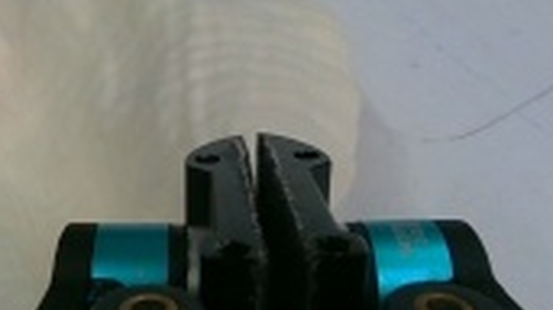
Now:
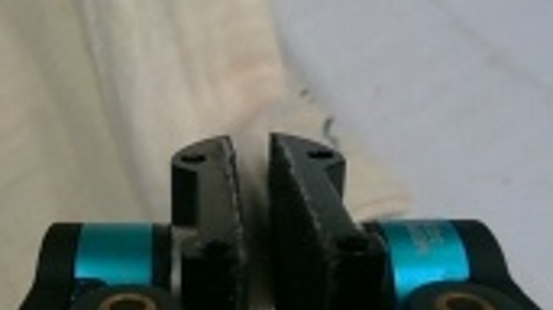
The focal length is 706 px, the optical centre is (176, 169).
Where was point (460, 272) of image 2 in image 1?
on the gripper
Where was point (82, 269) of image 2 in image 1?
on the gripper
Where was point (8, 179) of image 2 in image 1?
out of view
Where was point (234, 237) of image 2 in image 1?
on the gripper
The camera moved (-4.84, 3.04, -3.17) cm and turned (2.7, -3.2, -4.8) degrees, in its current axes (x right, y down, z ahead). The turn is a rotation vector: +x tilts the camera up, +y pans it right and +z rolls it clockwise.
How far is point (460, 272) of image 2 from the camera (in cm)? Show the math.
Same point in image 1: it moves with the camera, so can't triangulate
Estimated depth ≈ 7.8 cm
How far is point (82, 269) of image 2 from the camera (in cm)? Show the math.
Same point in image 1: it moves with the camera, so can't triangulate
Estimated depth ≈ 8.2 cm
